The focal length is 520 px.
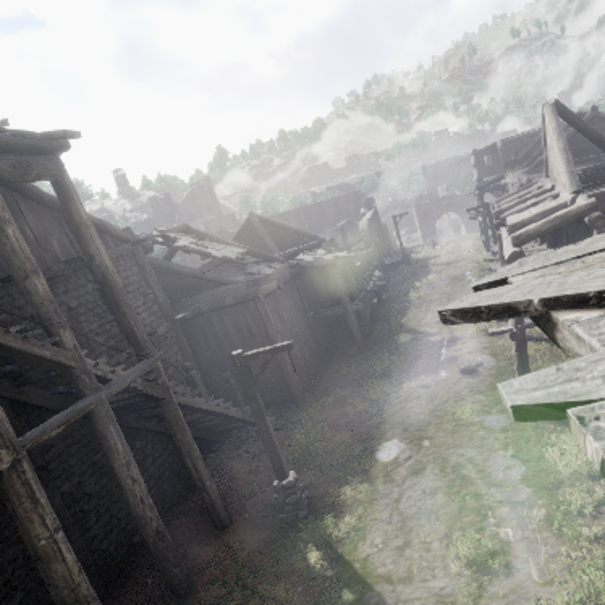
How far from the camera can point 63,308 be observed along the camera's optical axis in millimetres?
14957

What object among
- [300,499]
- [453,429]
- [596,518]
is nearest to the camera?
[596,518]

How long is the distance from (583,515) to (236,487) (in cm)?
1030

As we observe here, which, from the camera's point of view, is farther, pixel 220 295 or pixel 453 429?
pixel 220 295

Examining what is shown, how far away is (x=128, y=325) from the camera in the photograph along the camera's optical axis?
535 inches

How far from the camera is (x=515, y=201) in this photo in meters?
19.9

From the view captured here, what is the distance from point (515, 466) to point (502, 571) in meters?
3.63

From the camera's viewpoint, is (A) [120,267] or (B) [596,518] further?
(A) [120,267]

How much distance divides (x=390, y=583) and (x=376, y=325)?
18.8 metres

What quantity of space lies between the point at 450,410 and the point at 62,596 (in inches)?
454

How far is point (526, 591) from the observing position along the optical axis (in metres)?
8.47

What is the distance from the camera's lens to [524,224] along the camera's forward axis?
16113 mm

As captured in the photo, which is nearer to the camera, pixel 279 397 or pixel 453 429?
pixel 453 429

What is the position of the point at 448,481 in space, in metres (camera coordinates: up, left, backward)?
(-4.57, -3.78, -12.71)

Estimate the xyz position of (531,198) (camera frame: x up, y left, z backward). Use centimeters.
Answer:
(417, -919, -1953)

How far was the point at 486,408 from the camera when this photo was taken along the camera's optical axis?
51.7 ft

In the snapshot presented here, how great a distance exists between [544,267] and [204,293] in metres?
19.0

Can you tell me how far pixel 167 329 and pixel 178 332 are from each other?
589mm

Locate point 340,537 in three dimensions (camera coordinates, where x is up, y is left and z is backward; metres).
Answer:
(-5.62, -0.98, -12.27)

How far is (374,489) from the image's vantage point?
13.7 m

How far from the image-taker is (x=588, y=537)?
30.5ft

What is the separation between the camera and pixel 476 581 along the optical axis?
917 cm

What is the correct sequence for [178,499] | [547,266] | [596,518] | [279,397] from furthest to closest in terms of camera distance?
[279,397], [178,499], [596,518], [547,266]
